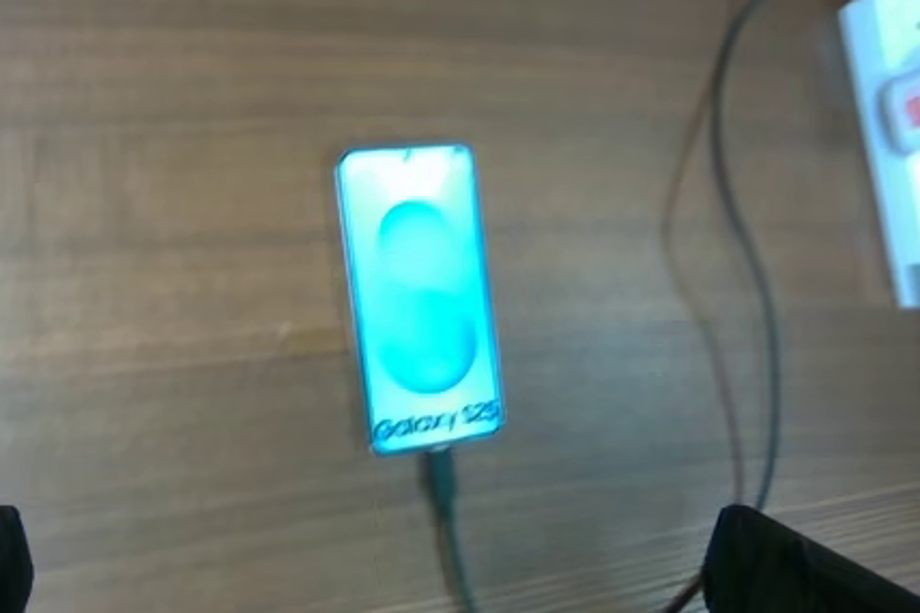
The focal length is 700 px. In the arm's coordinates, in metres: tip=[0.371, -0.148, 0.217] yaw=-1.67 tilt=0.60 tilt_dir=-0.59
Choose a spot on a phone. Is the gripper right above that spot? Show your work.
Phone: pixel (407, 186)
Going straight down, the gripper lands at: (211, 403)
Offset right in the image ≈ 0.089 m
Offset up in the image ≈ 0.103 m
Image right, in the arm's axes = (cos(yaw), sin(yaw)) = (cos(-1.67), sin(-1.67)) = (-0.099, -0.995)
Image up, in the arm's axes = (-sin(yaw), cos(yaw)) = (0.995, -0.099)
Move = offset right × image right + offset up × image up = 0.089 × (-0.099, -0.995) + 0.103 × (0.995, -0.099) = (0.094, -0.099) m
New position = tip + move = (0.371, -0.148) + (0.094, -0.099) = (0.465, -0.247) m
Distance to move = √(0.094² + (-0.099)²) = 0.137 m
Lined up (within 0.02 m)? 0.137 ≥ 0.02, so no
